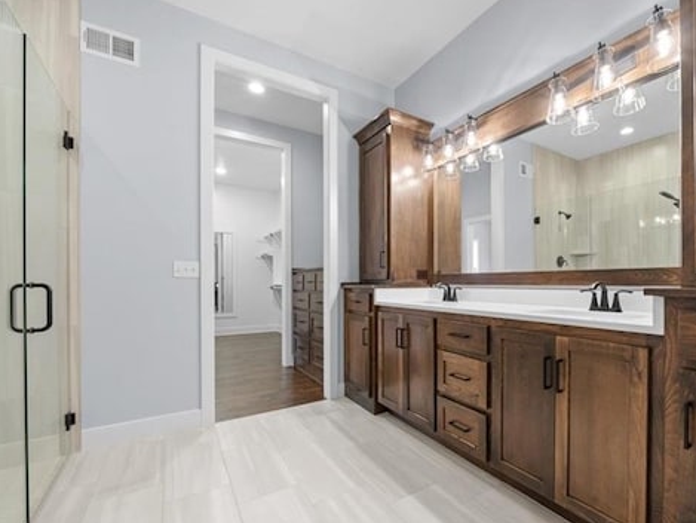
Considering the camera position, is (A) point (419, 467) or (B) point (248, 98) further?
(B) point (248, 98)

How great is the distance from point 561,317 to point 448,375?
2.58 feet

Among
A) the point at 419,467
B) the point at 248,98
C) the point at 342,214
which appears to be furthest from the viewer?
the point at 248,98

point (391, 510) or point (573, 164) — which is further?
point (573, 164)

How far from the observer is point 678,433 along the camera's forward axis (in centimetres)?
91

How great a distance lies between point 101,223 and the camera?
2.52m

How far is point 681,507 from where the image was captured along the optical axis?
2.92 feet

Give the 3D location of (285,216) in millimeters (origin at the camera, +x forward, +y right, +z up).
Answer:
(4558, -707, 541)

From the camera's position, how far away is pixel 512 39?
91.4 inches

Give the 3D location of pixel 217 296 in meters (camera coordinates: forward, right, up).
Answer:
(7.53, -2.49, -0.72)

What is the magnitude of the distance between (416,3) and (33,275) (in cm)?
278

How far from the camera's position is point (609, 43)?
173 cm

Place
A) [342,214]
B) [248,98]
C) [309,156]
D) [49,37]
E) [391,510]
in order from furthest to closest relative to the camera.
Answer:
[309,156], [248,98], [342,214], [49,37], [391,510]

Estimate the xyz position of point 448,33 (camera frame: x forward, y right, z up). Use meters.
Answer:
(2.81, 0.82, 1.79)

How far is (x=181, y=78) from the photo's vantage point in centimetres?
278

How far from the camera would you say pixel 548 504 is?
1.42m

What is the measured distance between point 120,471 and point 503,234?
2639 mm

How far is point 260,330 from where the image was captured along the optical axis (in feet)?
24.9

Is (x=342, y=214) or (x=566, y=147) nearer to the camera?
(x=566, y=147)

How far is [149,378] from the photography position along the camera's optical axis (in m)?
2.57

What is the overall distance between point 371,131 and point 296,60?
0.86 metres

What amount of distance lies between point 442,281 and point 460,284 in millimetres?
201

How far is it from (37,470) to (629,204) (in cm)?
310
